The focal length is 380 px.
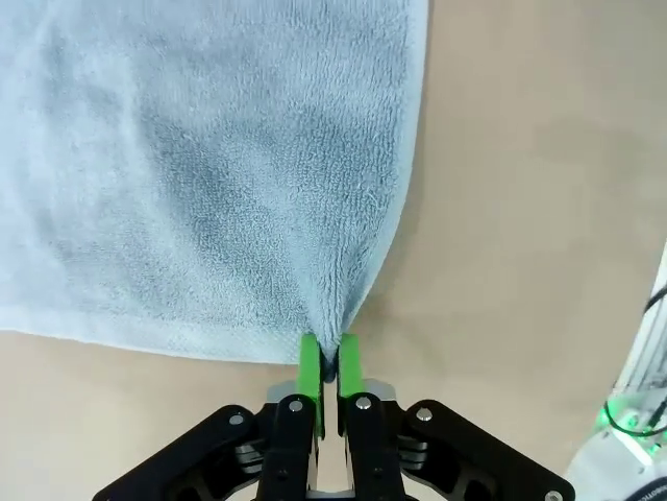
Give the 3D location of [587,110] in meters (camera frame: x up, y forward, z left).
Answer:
(0.069, 0.141, -0.120)

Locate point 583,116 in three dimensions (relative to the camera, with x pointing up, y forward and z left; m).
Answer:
(0.066, 0.142, -0.117)

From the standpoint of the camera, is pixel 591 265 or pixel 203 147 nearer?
pixel 203 147

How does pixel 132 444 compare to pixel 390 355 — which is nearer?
pixel 390 355

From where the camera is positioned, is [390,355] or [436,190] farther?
[390,355]

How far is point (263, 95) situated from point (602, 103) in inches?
6.22

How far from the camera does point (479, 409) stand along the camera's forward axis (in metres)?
0.19

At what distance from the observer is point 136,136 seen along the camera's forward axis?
0.13 metres

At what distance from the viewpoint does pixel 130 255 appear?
0.15m

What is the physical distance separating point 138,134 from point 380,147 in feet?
0.32

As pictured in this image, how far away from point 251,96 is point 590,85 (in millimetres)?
155

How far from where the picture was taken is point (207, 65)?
12.7cm

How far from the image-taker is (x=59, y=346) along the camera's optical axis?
17.6cm

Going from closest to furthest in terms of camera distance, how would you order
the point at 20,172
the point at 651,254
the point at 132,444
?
the point at 20,172 → the point at 651,254 → the point at 132,444

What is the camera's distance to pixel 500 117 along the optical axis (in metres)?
0.14

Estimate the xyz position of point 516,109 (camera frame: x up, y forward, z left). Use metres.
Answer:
(0.064, 0.142, -0.079)

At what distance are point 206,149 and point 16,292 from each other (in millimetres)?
142

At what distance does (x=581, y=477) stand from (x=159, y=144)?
0.54m

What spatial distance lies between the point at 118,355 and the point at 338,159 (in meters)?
0.15

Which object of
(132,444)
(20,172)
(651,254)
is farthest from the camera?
(132,444)

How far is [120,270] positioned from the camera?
155 millimetres

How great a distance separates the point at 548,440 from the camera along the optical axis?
0.652 feet

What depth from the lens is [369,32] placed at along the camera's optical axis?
0.413 ft
